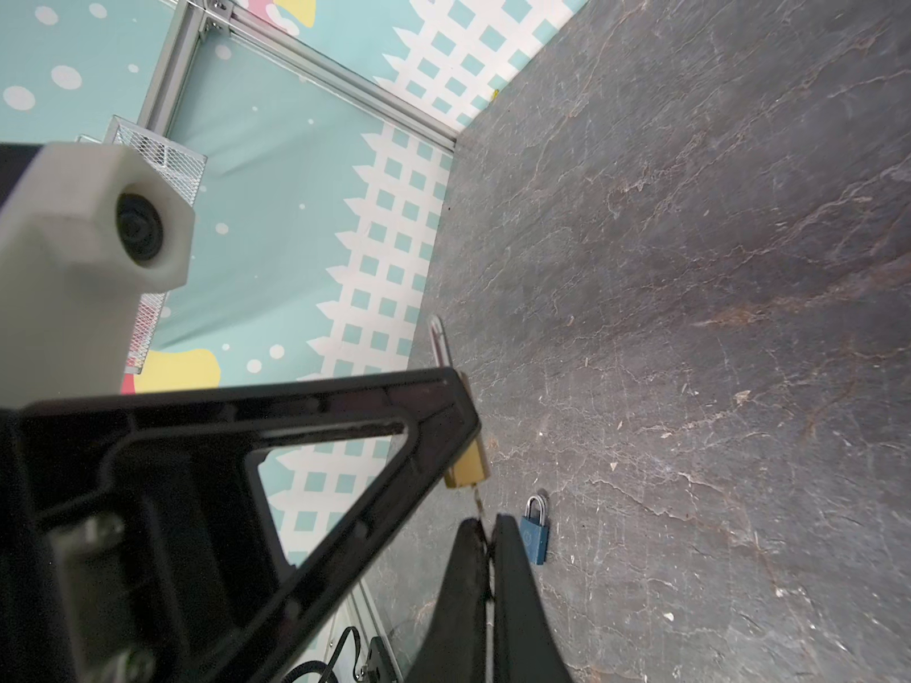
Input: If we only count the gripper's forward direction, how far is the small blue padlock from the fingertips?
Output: 12.8 centimeters
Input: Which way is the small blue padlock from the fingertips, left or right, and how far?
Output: right 3.6 centimeters
